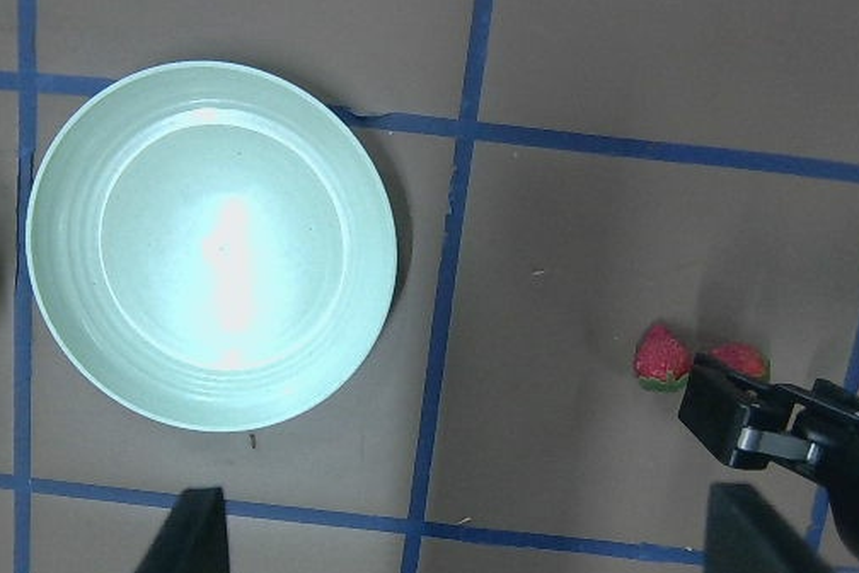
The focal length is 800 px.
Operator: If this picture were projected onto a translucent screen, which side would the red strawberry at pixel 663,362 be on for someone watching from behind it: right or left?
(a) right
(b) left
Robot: (b) left
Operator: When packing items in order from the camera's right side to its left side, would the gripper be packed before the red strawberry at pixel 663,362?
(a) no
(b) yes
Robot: (a) no
